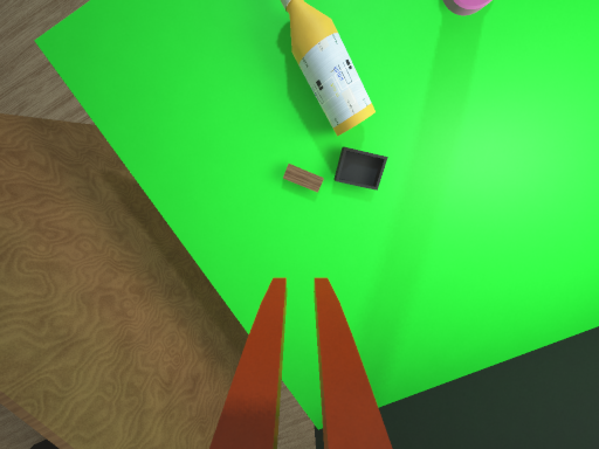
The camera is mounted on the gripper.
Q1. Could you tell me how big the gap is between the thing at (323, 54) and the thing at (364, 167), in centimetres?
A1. 2

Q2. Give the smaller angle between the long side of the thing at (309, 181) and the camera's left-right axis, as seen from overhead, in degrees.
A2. 22

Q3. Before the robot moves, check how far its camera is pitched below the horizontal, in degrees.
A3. 72

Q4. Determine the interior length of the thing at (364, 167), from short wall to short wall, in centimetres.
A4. 7

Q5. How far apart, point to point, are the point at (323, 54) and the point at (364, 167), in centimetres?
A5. 19

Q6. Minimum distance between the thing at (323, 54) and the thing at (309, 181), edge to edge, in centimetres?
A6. 8

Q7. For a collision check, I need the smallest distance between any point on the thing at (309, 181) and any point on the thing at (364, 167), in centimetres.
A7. 2

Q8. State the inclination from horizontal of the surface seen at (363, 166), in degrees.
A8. 0

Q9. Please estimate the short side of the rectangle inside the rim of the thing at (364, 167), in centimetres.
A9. 5

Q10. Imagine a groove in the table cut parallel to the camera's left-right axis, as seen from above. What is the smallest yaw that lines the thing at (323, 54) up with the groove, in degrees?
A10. 58

